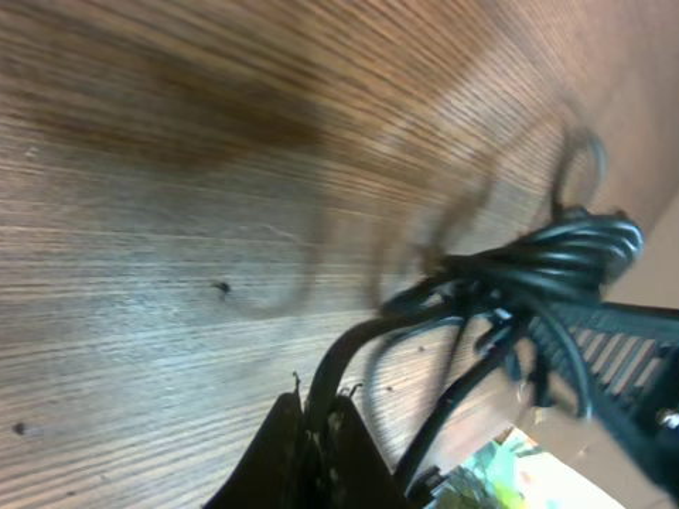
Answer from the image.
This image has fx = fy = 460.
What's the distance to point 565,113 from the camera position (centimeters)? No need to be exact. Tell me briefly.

The distance between the lens and point 565,113 is 27 centimeters.

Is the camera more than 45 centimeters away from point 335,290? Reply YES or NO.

NO

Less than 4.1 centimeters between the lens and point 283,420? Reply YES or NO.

NO

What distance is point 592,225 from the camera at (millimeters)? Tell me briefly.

The distance from the camera to point 592,225 is 215 millimeters.

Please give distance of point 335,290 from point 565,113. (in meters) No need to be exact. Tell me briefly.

Straight-line distance, point 335,290 to point 565,113: 0.18 meters.

